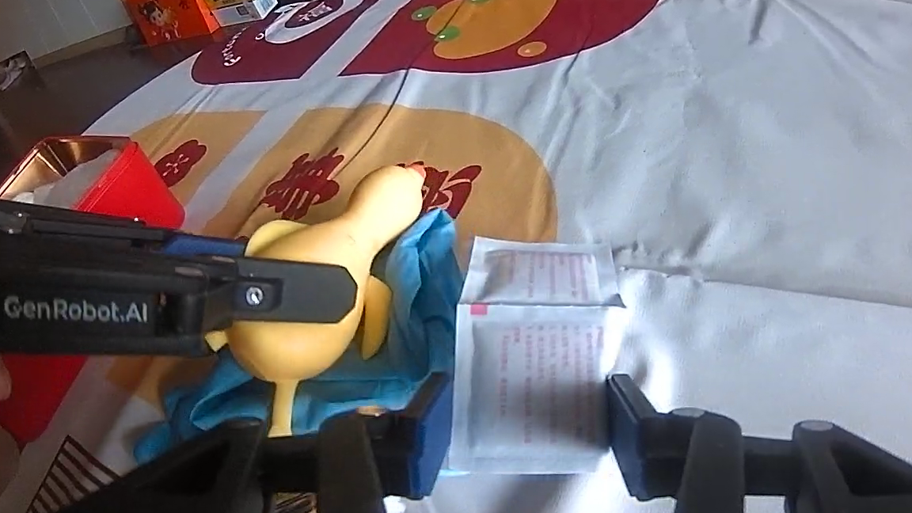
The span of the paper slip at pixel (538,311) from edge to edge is 4.0 centimetres.
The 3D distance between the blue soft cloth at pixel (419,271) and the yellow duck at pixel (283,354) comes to 5.8 centimetres.
